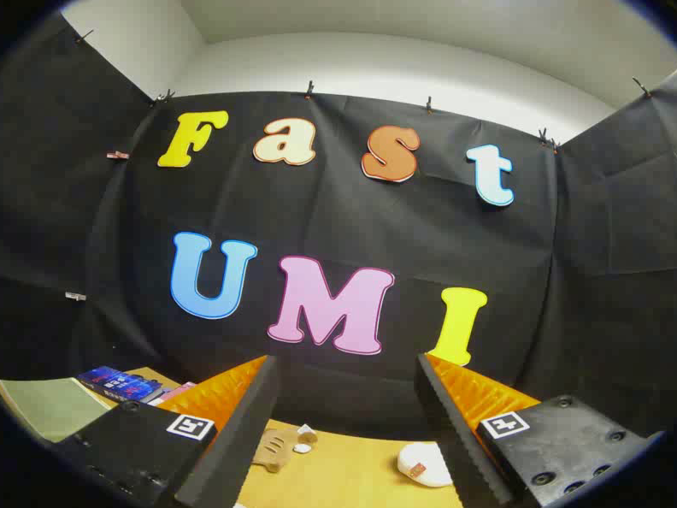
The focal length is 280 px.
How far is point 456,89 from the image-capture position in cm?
115.2

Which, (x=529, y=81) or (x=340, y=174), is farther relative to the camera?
(x=529, y=81)

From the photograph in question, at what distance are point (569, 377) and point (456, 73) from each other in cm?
176.9

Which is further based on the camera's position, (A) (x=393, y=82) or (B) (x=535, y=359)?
(A) (x=393, y=82)

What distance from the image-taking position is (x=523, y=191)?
2.968ft

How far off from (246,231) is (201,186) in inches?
13.15

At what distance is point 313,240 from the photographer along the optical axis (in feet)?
3.011

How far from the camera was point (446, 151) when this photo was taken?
3.160 feet

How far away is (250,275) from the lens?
0.911 meters

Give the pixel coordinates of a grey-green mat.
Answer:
[51, 407]

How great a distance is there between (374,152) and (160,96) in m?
1.471

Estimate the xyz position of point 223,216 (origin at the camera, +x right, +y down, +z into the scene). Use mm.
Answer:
(-428, -154, 972)

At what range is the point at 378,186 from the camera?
0.949m

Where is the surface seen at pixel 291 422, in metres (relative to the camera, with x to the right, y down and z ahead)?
(-0.167, 0.649, 0.769)

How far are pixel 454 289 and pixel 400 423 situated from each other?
1.805 feet

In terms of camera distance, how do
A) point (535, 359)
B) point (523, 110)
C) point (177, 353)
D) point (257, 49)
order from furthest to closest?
point (257, 49)
point (523, 110)
point (177, 353)
point (535, 359)

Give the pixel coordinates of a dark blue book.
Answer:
[121,383]

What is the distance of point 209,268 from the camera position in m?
0.935

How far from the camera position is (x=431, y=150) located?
3.174 ft
